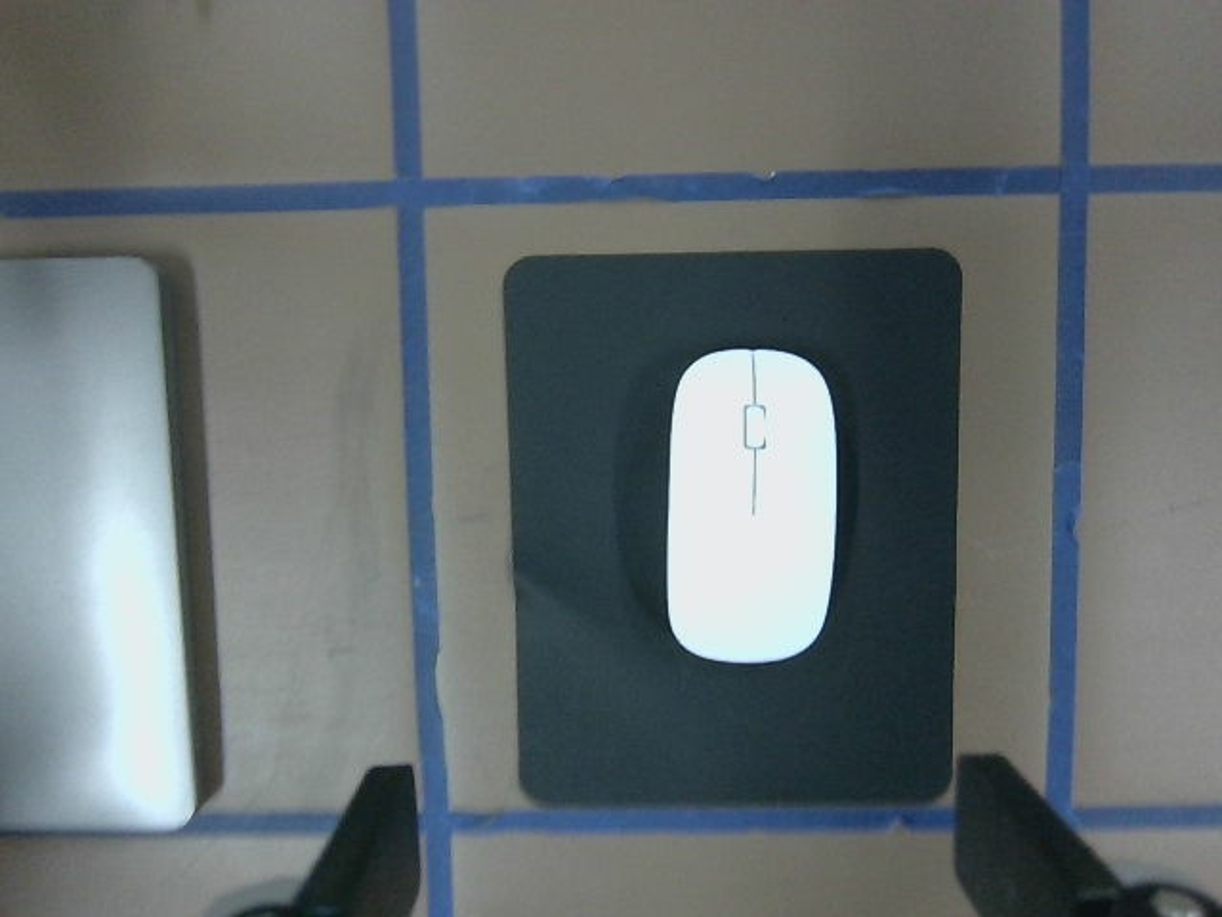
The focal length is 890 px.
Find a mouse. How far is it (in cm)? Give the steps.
Position in the image: (753, 419)
Opposite edges: (751, 350), (751, 661)
Apparent size = 661 - 350 = 311 px
Real size: about 11.1 cm
Depth = focal length * real size / apparent size = 890 * 11.1 / 311 = 31.8 cm
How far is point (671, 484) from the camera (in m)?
0.311
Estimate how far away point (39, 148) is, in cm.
31.9
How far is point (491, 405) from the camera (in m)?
0.326
